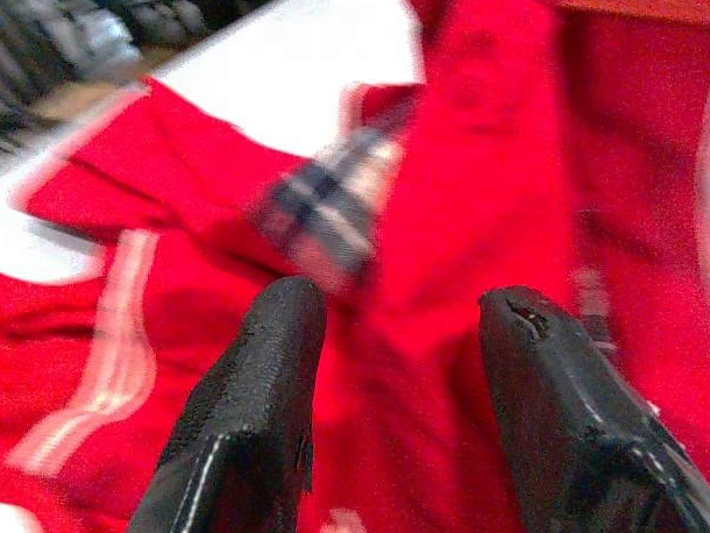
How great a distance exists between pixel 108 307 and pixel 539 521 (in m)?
0.220

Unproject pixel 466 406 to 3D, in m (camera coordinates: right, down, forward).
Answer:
(0.023, 0.029, 0.096)

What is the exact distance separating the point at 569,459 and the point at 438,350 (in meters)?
0.043

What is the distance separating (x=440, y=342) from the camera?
0.101 metres

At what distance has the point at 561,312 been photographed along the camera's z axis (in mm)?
77

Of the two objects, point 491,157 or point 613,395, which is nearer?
point 613,395

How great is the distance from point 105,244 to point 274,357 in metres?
0.278

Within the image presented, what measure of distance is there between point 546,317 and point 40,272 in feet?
1.090

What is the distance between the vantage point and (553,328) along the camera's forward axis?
72 millimetres

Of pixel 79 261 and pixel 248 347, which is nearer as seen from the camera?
pixel 248 347

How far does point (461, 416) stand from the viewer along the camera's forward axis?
0.314 ft

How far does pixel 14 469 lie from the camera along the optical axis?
0.168m

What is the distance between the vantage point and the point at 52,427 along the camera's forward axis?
0.181 metres

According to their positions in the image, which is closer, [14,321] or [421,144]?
[421,144]

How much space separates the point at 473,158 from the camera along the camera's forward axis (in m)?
0.120

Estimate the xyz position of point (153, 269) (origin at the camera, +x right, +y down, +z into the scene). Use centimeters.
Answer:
(-9.6, 0.2, 22.7)

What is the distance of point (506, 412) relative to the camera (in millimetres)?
81

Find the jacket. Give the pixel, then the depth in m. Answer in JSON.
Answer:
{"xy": [474, 160], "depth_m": 0.119}
